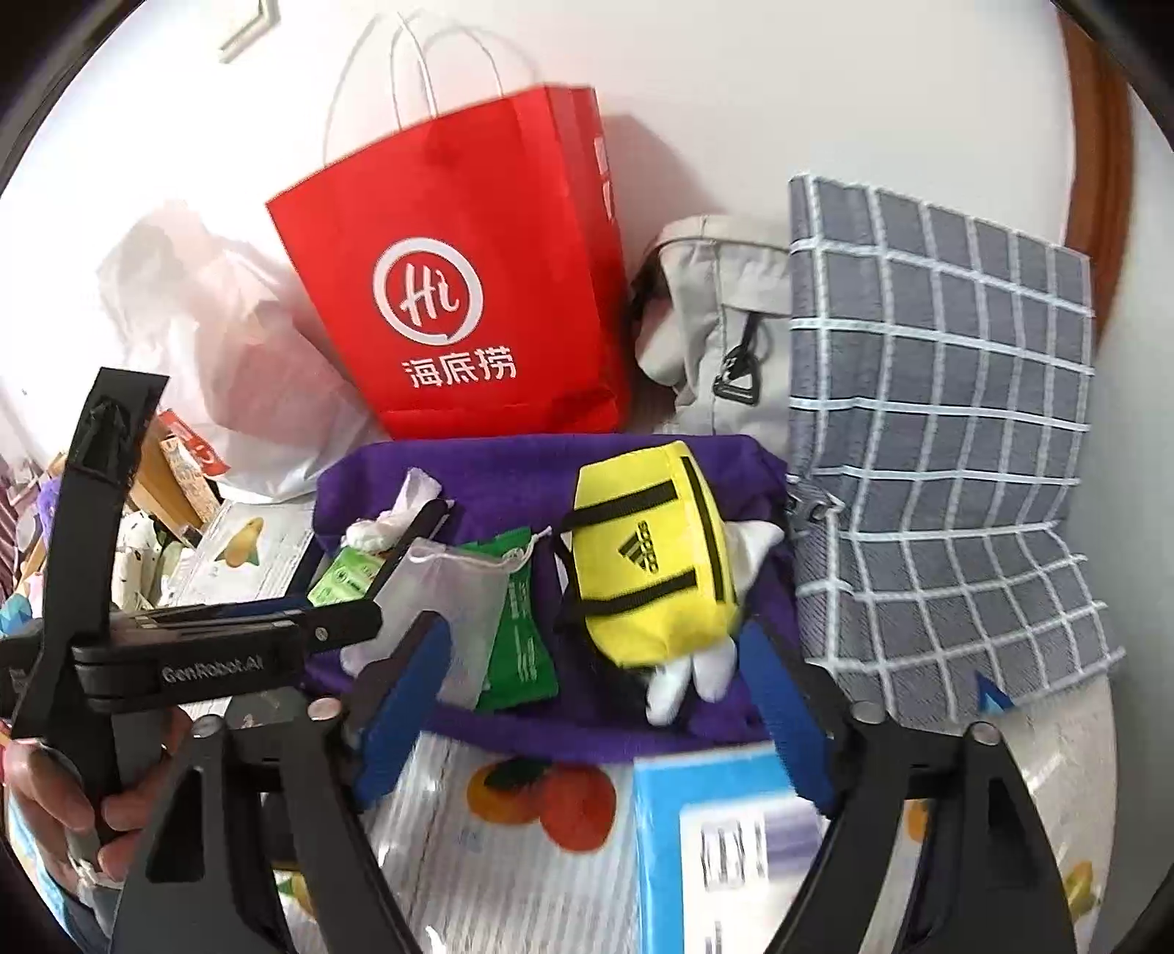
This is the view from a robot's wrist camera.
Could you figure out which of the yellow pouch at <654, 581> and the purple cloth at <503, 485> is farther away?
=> purple cloth
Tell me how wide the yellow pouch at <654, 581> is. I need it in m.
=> 0.076
